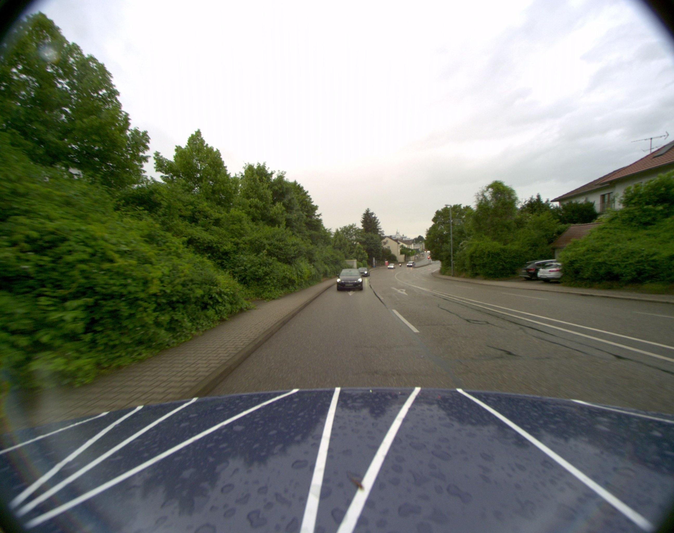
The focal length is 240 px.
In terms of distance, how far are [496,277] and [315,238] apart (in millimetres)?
25311

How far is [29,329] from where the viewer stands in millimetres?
2809

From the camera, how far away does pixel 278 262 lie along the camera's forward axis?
13.3m

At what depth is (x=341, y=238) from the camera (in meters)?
60.2

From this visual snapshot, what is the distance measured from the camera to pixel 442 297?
1283cm

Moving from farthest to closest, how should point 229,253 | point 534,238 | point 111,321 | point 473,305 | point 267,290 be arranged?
point 534,238 > point 229,253 > point 267,290 > point 473,305 > point 111,321

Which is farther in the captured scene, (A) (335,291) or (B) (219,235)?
(A) (335,291)

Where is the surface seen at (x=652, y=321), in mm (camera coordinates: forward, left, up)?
(6725, -8929, -1479)

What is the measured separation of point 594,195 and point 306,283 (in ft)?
107

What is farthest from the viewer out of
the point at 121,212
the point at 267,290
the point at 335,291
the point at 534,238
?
the point at 534,238

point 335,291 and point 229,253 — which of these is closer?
point 229,253

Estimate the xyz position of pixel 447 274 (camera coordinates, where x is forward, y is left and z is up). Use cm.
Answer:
(3813, -1755, -83)

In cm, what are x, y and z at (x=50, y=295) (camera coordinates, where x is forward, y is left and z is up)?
(321, 391, -36)

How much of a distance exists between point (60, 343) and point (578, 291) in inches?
786

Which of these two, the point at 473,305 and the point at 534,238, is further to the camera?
the point at 534,238

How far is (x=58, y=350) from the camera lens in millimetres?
3075

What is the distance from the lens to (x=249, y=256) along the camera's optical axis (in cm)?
1273

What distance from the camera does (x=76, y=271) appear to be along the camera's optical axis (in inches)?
132

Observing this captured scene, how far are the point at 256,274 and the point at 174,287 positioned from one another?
265 inches

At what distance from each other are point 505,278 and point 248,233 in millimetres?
23831

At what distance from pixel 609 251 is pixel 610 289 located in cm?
201

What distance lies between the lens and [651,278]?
10.6 meters

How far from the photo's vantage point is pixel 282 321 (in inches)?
279
